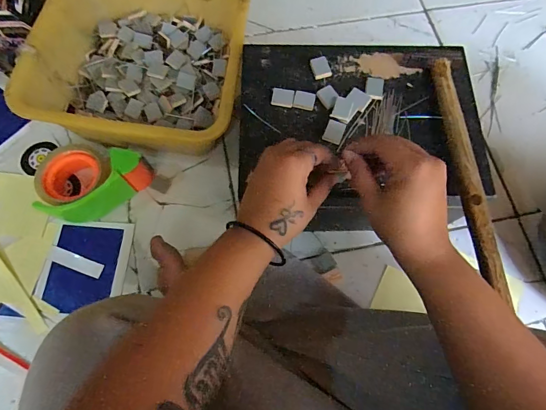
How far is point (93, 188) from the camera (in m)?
0.44
